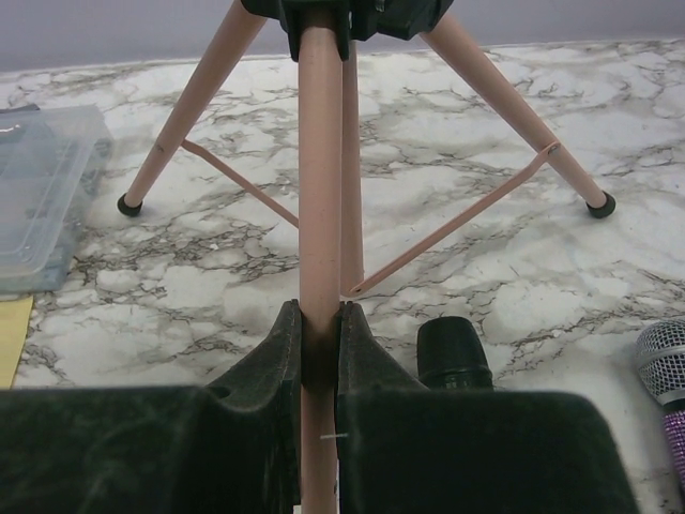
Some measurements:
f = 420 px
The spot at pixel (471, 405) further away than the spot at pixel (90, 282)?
No.
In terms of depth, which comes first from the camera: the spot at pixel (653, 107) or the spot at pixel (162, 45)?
The spot at pixel (653, 107).
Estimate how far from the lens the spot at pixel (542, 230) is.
35.4 cm.
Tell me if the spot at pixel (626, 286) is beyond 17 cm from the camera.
Yes.
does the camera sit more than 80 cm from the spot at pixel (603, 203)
No.
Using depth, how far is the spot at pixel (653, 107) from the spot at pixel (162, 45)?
59.3 cm.
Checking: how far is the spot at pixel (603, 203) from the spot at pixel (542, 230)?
5.3 cm.
